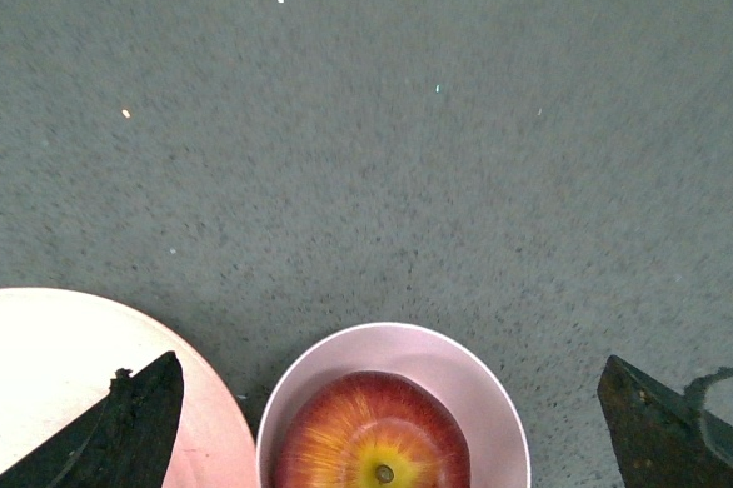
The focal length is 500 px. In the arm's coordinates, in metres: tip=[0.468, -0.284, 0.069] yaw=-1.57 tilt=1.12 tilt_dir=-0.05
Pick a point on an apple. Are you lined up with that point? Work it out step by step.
Apple: at (373, 461)
Going straight down, the gripper lands at: (332, 479)
Error right in the image ~ 0.015 m
Error up in the image ~ 0.007 m
Image right, in the arm's axes = (cos(yaw), sin(yaw)) = (cos(-1.57), sin(-1.57)) = (0.001, -1.000)
Image up, in the arm's axes = (-sin(yaw), cos(yaw)) = (1.000, 0.001)
Move = error right * image right + error up * image up = 0.015 * (0.001, -1.000) + 0.007 * (1.000, 0.001) = (0.007, -0.015) m
New position = tip + move = (0.468, -0.284) + (0.007, -0.015) = (0.475, -0.299) m
Length of the move = sqrt(0.007**2 + (-0.015)**2) = 0.017 m
Lined up (within 0.02 m)? 0.017 < 0.02, so yes
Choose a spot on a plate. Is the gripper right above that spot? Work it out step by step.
Plate: at (31, 355)
Going straight down, the gripper lands at: (332, 479)
Error right in the image ~ -0.141 m
Error up in the image ~ 0.060 m
Image right, in the arm's axes = (cos(yaw), sin(yaw)) = (cos(-1.57), sin(-1.57)) = (0.001, -1.000)
Image up, in the arm's axes = (-sin(yaw), cos(yaw)) = (1.000, 0.001)
Move = error right * image right + error up * image up = -0.141 * (0.001, -1.000) + 0.060 * (1.000, 0.001) = (0.060, 0.141) m
New position = tip + move = (0.468, -0.284) + (0.060, 0.141) = (0.528, -0.143) m
Length of the move = sqrt(0.060**2 + 0.141**2) = 0.153 m
Lined up (within 0.02 m)? 0.153 >= 0.02, so no
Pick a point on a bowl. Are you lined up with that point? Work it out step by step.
Bowl: at (412, 352)
Going straight down, the gripper lands at: (332, 479)
Error right in the image ~ 0.042 m
Error up in the image ~ 0.068 m
Image right, in the arm's axes = (cos(yaw), sin(yaw)) = (cos(-1.57), sin(-1.57)) = (0.001, -1.000)
Image up, in the arm's axes = (-sin(yaw), cos(yaw)) = (1.000, 0.001)
Move = error right * image right + error up * image up = 0.042 * (0.001, -1.000) + 0.068 * (1.000, 0.001) = (0.068, -0.042) m
New position = tip + move = (0.468, -0.284) + (0.068, -0.042) = (0.536, -0.326) m
Length of the move = sqrt(0.068**2 + (-0.042)**2) = 0.080 m
Lined up (within 0.02 m)? 0.080 >= 0.02, so no
